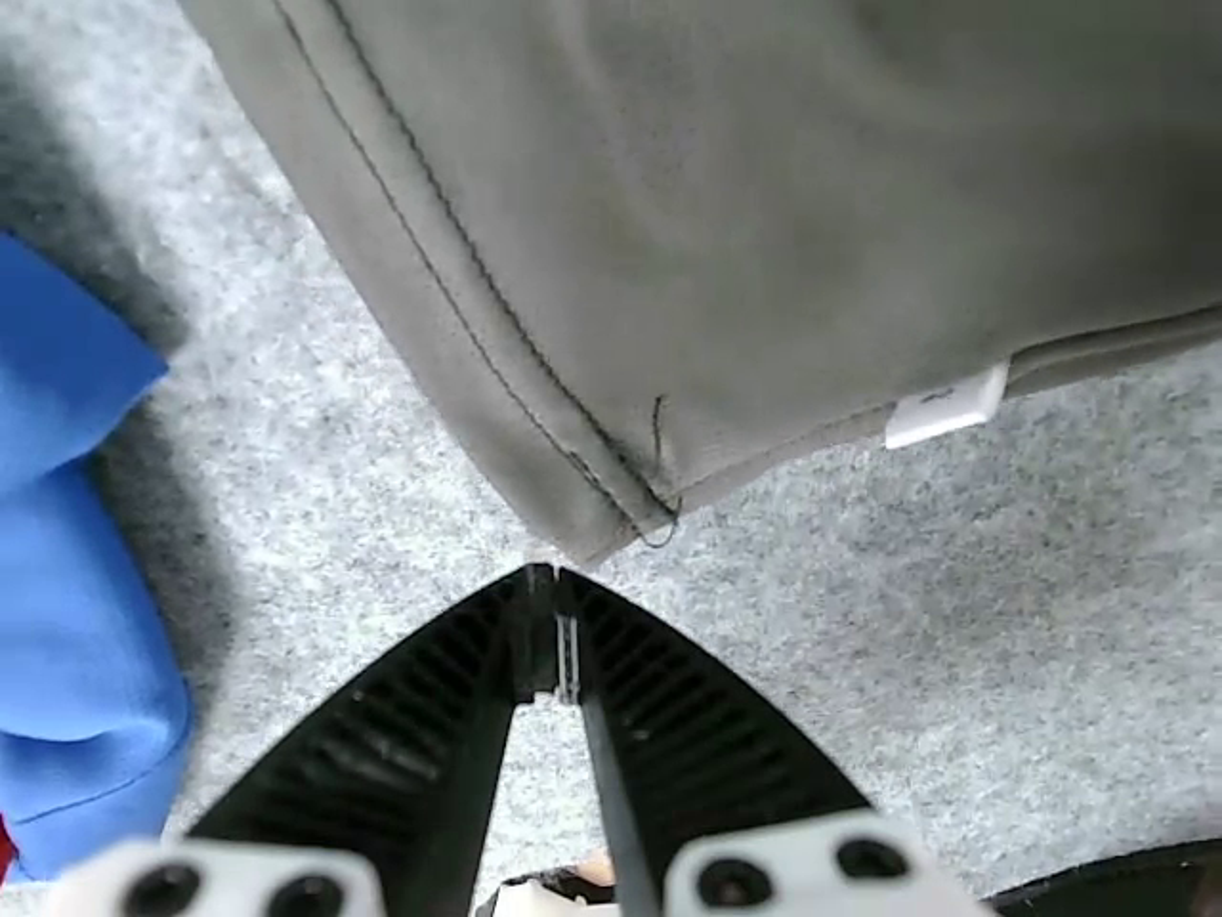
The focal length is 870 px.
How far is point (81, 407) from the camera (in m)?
0.129
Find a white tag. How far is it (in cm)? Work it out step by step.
Position in the image: (944, 404)
Endpoints: (884, 433), (1005, 387)
Size in pixels = sqrt((1005 - 884)**2 + (433 - 387)**2) = 129 px
True size ~ 2.0 cm
Distance from the camera = focal length * true size / size in pixels = 870 * 2.0 / 129 = 13.5 cm
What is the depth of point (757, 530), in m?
0.170
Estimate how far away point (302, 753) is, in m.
0.090
